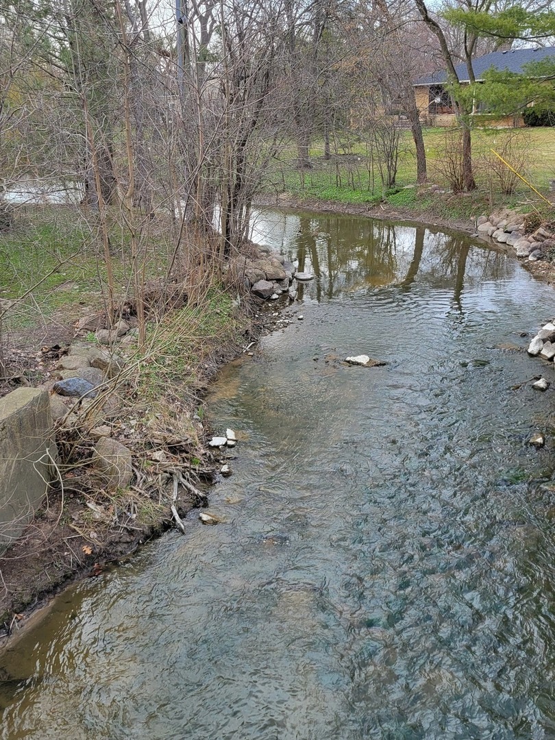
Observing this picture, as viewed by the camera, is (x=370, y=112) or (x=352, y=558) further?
(x=370, y=112)

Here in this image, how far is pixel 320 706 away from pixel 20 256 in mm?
9080

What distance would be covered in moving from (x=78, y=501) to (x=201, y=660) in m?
1.86

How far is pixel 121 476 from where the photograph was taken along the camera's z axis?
17.1ft

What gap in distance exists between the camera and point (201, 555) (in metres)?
4.76

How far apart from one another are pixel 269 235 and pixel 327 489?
12.0m

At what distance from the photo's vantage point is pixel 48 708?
352 cm

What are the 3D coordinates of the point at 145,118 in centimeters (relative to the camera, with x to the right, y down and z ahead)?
(-184, -352, 791)

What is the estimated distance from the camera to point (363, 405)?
709cm

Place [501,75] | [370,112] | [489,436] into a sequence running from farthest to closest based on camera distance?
1. [370,112]
2. [501,75]
3. [489,436]

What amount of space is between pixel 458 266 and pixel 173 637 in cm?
1145

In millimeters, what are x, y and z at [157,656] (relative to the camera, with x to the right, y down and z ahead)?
(-820, 1954, 3863)

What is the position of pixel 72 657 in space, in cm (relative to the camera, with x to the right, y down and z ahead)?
(-140, 197, 388)

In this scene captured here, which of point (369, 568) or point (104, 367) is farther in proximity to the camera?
point (104, 367)

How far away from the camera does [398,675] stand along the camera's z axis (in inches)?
145

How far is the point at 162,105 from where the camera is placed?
760cm

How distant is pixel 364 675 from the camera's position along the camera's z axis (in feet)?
12.2

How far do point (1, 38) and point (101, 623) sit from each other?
559 cm

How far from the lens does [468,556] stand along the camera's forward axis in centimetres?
461

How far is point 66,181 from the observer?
8.10m

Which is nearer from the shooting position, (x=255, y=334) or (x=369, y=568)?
(x=369, y=568)

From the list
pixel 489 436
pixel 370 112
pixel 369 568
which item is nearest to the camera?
pixel 369 568

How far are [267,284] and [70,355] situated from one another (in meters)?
5.32
